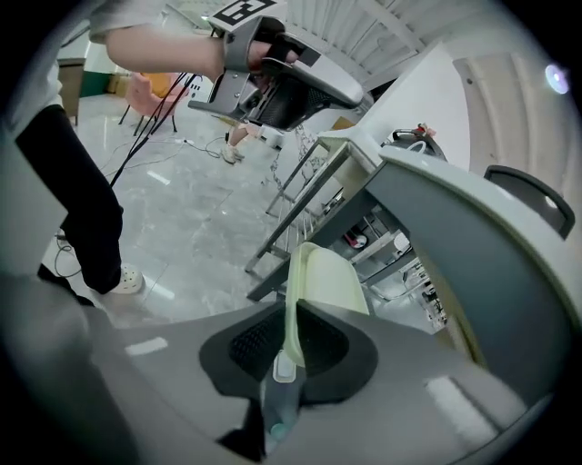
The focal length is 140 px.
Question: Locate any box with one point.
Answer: x=325, y=279

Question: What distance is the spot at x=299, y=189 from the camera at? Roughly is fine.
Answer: 1.54 metres

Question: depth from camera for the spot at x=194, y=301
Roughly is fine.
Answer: 0.44 metres

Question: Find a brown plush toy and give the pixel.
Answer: brown plush toy not found

